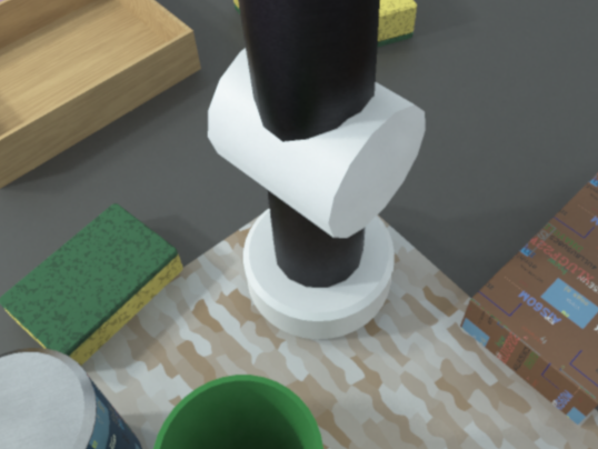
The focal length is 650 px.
1. what depth is pixel (x=552, y=288) at
a: 676 millimetres
b: 407 millimetres
b: 407 millimetres
2. what depth is the tray at (x=48, y=66) at
a: 416 millimetres
b: 593 millimetres
b: 593 millimetres
3. what depth is the can at (x=38, y=448) at
a: 144 millimetres
b: 597 millimetres
c: 293 millimetres
d: 1216 millimetres
c: 293 millimetres
4. what depth is the sponge at (x=92, y=285) at
a: 163 millimetres
b: 266 millimetres
c: 434 millimetres
c: 434 millimetres
5. what depth is pixel (x=304, y=87) at
a: 142 millimetres
b: 271 millimetres
b: 271 millimetres
